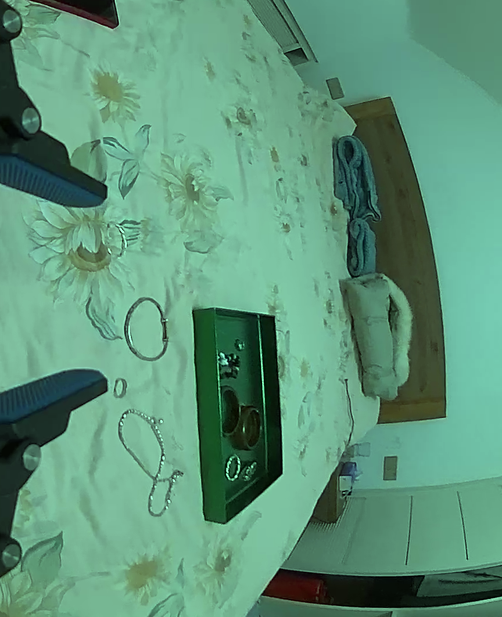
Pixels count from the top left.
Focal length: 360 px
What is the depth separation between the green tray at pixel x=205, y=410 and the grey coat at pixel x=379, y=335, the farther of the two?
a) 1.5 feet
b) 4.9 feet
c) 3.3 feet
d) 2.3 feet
c)
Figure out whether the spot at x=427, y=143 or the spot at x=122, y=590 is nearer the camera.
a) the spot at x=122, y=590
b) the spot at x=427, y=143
a)
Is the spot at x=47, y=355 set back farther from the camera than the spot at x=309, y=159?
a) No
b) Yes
a)
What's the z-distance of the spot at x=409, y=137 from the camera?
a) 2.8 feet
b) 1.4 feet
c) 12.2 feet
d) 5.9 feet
d)
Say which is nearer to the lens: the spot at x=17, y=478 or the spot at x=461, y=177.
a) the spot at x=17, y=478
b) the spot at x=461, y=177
a)
